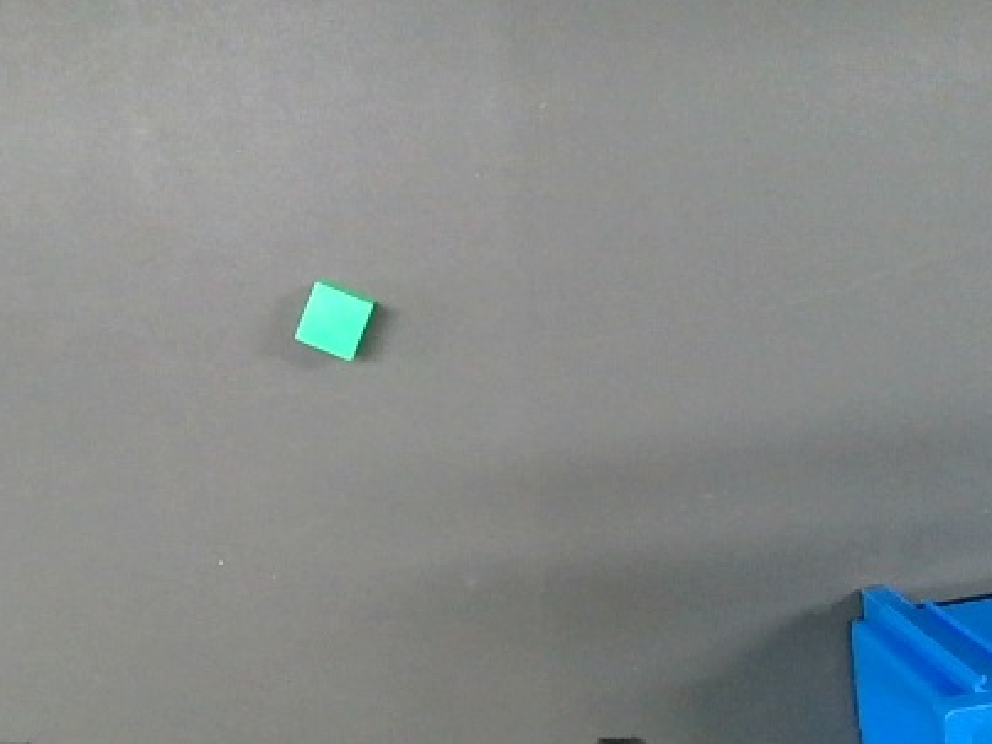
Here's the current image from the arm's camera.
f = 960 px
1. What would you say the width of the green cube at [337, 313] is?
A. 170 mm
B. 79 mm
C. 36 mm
C
